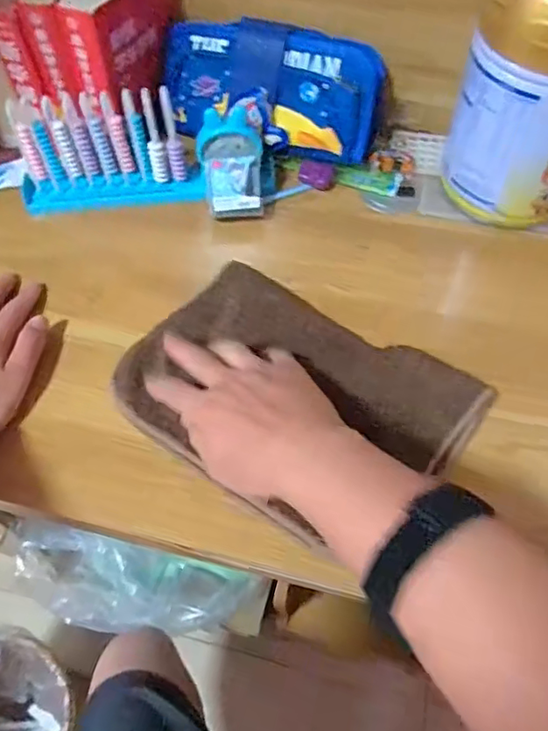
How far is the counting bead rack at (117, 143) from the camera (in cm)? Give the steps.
Edge pixels: (20, 189), (201, 172)
Physical size ≈ 16.7 cm
Size in the image = √((201 − 20)² + (189 − 172)²) = 182 px
Focal length ≈ 570 px
Distance from the camera = focal length × physical size ÷ size in the image = 570 × 16.7 ÷ 182 = 52.3 cm
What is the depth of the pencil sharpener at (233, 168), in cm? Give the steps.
Edge pixels: (237, 103), (244, 217)
Physical size ≈ 10.5 cm
Size in the image = √((244 − 237)² + (217 − 103)²) = 114 px
Distance from the camera = focal length × physical size ÷ size in the image = 570 × 10.5 ÷ 114 = 52.5 cm
